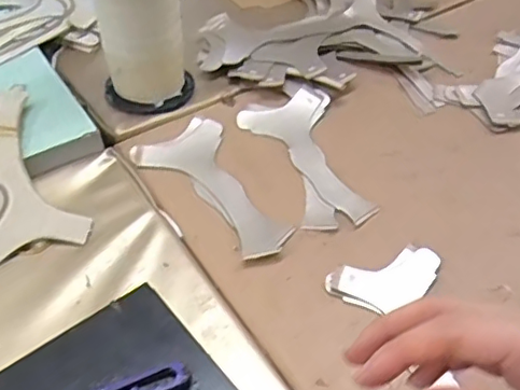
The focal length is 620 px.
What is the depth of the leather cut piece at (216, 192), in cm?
60.7
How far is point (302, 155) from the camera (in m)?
0.627
